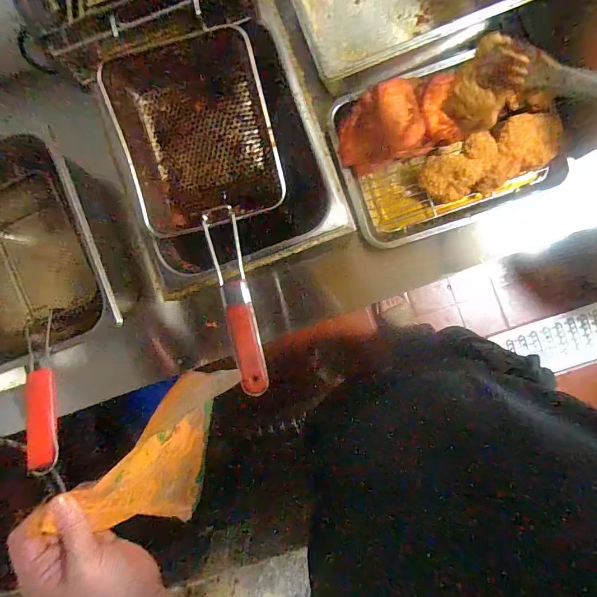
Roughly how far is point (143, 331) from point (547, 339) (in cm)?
137.7

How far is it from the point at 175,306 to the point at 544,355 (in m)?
1.32

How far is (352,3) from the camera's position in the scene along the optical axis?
2.186 feet

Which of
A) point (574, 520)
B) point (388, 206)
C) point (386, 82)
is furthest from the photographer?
point (388, 206)

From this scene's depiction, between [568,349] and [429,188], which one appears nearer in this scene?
[429,188]

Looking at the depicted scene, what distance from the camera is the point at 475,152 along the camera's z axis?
1.962 feet

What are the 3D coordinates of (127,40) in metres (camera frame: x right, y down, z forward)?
(-0.207, -0.312, 0.472)

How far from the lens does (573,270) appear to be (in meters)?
1.36

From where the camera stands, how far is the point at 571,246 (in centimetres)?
133.4

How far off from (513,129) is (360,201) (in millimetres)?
251

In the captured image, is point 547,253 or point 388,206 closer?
point 388,206

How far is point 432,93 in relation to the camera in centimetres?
59.5

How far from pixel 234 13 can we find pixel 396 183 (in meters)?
0.34

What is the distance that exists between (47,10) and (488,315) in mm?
1519

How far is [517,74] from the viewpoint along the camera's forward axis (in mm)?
419

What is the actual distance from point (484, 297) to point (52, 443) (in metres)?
1.45

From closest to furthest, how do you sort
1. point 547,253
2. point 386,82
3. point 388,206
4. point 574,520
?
point 574,520 → point 386,82 → point 388,206 → point 547,253

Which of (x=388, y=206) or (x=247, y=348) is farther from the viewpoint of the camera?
(x=388, y=206)

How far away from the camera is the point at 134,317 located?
2.633 ft

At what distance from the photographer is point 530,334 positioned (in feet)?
4.74

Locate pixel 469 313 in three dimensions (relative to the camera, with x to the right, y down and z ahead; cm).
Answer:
(66.2, 6.0, 151.2)

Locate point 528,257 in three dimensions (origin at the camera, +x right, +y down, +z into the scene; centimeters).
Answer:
(83.8, -15.0, 142.3)

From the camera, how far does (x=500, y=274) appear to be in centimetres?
147.6
